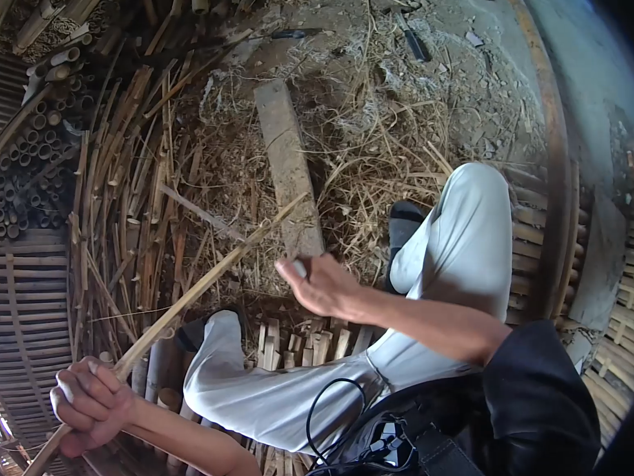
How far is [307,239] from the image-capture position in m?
0.720

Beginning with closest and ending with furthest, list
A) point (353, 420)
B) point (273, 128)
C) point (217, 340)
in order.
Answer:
point (353, 420)
point (217, 340)
point (273, 128)

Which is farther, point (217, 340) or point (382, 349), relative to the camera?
point (217, 340)

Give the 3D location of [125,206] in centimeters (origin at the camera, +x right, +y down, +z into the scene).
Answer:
(-76.8, -13.3, 80.0)

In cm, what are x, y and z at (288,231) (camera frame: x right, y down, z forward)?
(-8.3, -1.9, 73.3)

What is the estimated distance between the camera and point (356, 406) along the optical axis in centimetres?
36.9

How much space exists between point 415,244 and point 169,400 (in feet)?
3.449

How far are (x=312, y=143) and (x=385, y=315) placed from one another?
600 mm

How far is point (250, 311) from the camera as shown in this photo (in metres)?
0.871

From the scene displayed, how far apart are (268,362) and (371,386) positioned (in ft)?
1.535

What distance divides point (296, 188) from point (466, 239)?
49.2 centimetres

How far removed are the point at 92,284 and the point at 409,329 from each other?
47.01 inches

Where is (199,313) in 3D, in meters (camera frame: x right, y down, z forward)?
(-0.461, 0.305, 0.893)

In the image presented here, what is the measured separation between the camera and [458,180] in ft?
1.150

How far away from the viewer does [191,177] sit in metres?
0.824

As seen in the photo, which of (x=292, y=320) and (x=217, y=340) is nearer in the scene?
(x=217, y=340)

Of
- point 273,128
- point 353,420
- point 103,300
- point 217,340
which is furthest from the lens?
point 103,300

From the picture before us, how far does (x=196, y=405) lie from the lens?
39.0 centimetres

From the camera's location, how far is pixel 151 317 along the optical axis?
921 millimetres

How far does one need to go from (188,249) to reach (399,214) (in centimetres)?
74.4

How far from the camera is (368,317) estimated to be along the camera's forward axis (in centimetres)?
32.2

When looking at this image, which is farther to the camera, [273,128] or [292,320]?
[292,320]

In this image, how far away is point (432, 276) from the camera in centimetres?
36.7
